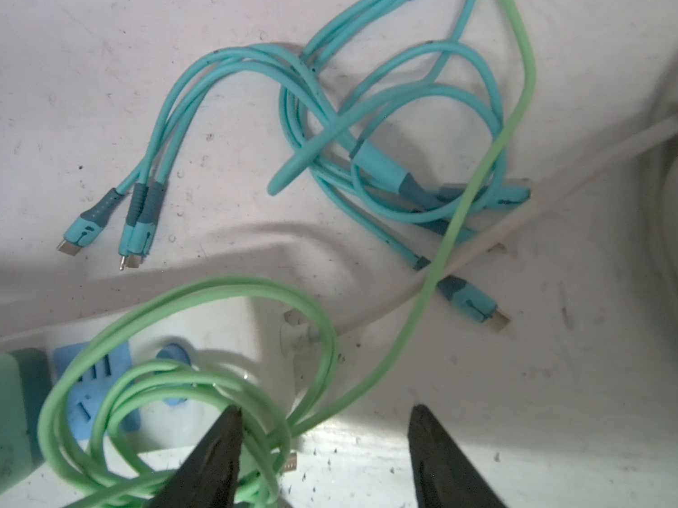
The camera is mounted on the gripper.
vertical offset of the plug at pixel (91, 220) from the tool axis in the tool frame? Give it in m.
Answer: 0.033 m up
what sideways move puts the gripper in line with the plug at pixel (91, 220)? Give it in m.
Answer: 0.109 m left
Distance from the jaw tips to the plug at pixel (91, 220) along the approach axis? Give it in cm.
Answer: 7.3 cm
